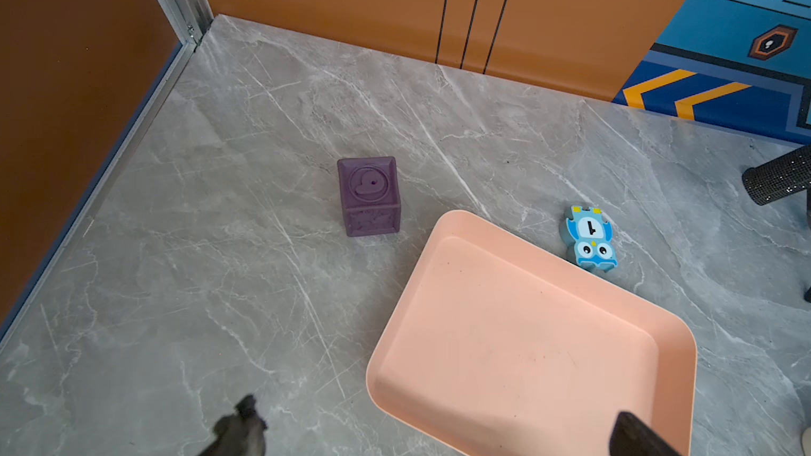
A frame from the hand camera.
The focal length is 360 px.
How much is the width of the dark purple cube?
5.3 cm
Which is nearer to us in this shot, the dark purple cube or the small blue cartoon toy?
The dark purple cube
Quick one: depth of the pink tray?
34.5 cm
